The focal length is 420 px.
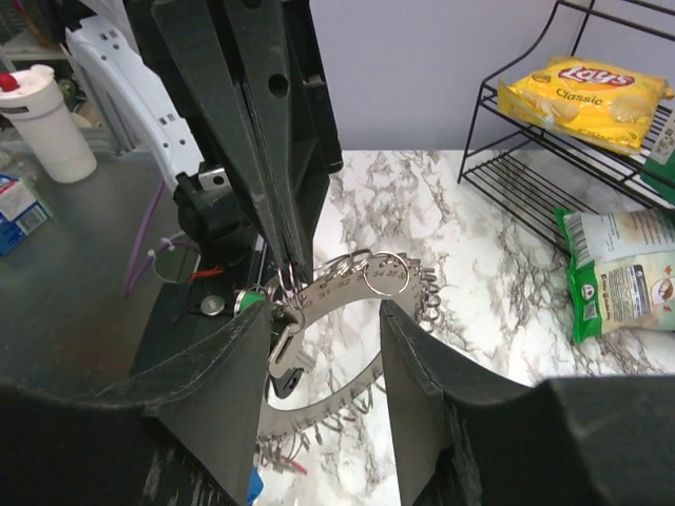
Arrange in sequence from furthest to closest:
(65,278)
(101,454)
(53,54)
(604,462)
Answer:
(53,54)
(65,278)
(101,454)
(604,462)

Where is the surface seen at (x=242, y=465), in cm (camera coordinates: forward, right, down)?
(10.6, -2.5, 5.4)

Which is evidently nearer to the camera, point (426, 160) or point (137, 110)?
point (137, 110)

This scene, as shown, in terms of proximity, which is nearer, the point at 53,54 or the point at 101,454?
the point at 101,454

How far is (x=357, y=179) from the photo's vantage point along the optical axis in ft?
2.257

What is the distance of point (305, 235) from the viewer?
0.572 ft

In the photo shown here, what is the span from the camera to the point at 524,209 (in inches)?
24.59

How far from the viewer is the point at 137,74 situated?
443 mm

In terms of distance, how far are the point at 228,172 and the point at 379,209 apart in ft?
1.509

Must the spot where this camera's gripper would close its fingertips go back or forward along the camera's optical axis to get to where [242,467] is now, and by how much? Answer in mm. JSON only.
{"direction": "back", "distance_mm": 43}

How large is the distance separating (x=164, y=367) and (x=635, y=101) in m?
0.578

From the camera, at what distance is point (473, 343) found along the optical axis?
19.03 inches

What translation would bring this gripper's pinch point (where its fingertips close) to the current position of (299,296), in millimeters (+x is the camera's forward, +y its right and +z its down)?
(22, -11, -3)

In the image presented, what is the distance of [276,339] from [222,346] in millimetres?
73

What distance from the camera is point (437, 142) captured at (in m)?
0.754

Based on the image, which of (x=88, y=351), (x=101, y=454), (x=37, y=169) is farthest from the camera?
(x=37, y=169)

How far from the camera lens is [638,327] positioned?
485 mm

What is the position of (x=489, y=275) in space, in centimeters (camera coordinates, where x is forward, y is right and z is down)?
(54.8, 19.8, 2.7)

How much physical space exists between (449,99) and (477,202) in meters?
0.189

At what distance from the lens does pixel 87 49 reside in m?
0.428

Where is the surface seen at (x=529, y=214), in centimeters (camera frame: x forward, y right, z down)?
(61.6, 28.4, -6.1)

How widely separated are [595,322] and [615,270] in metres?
0.061

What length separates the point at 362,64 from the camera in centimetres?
65.5

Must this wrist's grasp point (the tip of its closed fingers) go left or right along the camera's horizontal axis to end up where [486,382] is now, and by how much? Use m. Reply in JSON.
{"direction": "right", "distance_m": 0.033}

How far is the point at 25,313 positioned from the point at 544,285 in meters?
0.671

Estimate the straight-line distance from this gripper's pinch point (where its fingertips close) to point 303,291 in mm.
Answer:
24

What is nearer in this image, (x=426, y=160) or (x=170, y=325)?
(x=170, y=325)
